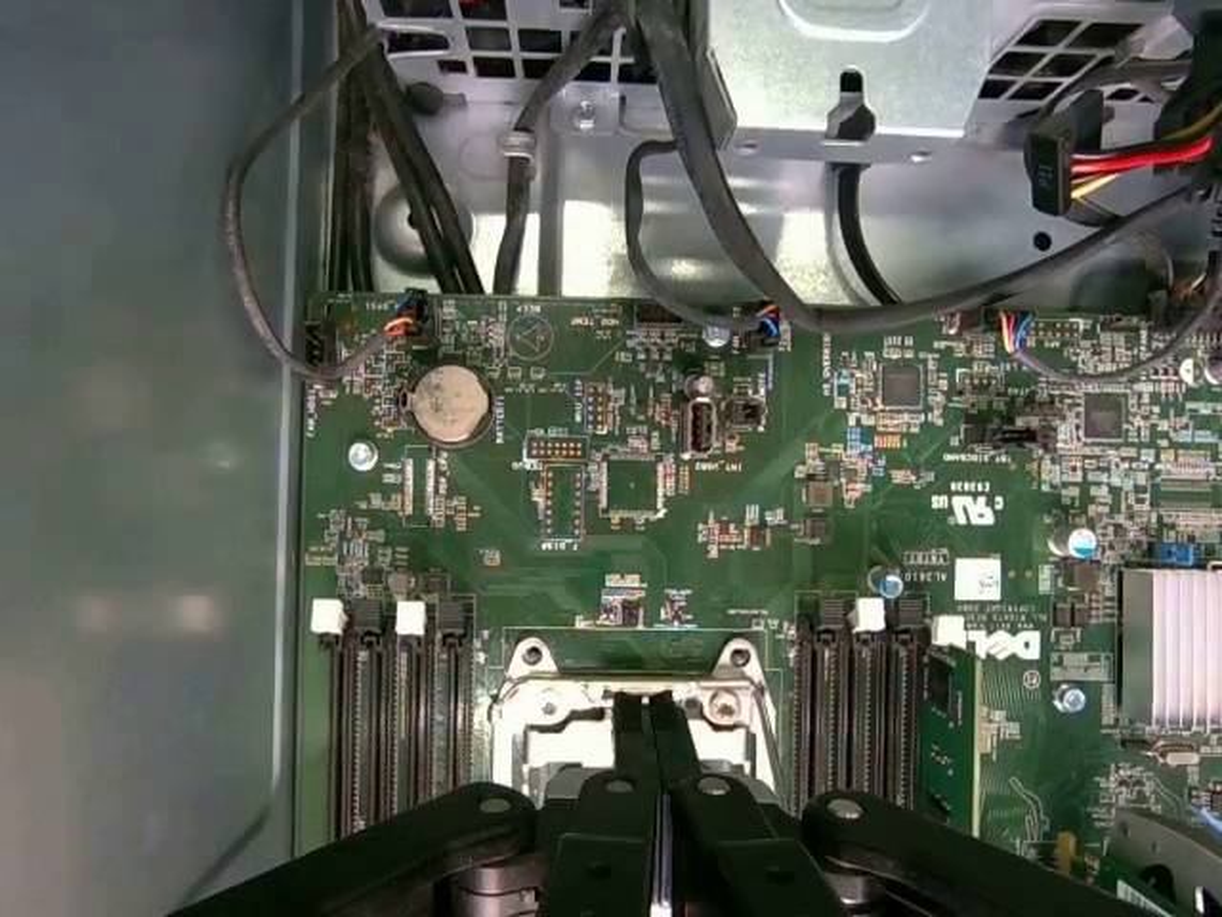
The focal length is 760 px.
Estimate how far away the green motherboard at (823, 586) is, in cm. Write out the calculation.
True size ≈ 23.0 cm
Opposite edges: (302, 569), (1121, 597)
Size in pixels = √((1121 - 302)² + (597 - 569)²) = 819 px
Distance from the camera = focal length · true size / size in pixels = 760 · 23.0 / 819 = 21.3 cm
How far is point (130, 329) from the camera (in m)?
0.129
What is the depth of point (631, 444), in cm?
20.9
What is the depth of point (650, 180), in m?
0.224
